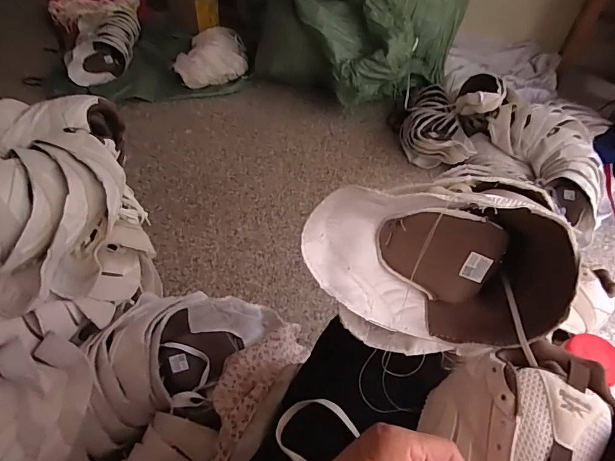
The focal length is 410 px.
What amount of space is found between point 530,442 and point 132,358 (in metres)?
0.468

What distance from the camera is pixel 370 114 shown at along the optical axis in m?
1.449

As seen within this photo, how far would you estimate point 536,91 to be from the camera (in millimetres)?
1508

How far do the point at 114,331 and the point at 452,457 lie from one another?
476 millimetres

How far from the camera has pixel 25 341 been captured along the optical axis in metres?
0.502

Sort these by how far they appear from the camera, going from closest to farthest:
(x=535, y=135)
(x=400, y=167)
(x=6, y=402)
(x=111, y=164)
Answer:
(x=6, y=402)
(x=111, y=164)
(x=535, y=135)
(x=400, y=167)

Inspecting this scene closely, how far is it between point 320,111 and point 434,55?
42.9 centimetres

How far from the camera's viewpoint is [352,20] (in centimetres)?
128.3

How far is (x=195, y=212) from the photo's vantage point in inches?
42.87

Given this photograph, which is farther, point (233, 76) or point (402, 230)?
point (233, 76)

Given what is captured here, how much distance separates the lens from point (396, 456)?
0.280m

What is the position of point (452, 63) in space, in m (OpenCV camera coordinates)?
(0.558, -0.642, 1.577)

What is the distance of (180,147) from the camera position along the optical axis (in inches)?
49.66

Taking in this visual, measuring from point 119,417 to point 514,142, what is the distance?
109.2 centimetres

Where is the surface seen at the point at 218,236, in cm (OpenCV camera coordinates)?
(-22.6, 1.5, 103.9)

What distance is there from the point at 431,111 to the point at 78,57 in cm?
118.8

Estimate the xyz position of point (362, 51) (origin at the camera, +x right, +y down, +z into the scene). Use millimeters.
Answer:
(174, -568, 1302)

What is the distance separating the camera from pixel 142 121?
4.408ft

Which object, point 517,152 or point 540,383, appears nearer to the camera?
point 540,383

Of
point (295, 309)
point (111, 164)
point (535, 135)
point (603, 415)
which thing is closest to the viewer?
point (603, 415)

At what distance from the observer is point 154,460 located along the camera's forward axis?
0.481 meters

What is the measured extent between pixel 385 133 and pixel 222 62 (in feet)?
2.088

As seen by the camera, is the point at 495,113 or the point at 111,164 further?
the point at 495,113
